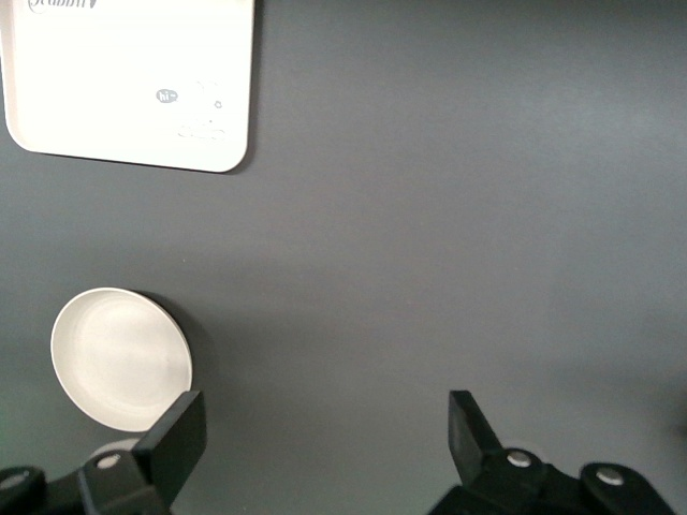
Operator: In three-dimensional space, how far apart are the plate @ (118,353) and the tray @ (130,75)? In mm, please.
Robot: 353 mm
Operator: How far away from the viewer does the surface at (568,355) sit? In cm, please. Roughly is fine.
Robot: 47 cm
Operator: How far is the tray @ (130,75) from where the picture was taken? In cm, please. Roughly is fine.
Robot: 48 cm
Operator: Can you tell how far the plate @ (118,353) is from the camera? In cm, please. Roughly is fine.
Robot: 56 cm
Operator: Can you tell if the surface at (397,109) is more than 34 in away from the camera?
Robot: no
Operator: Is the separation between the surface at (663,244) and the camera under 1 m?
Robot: yes
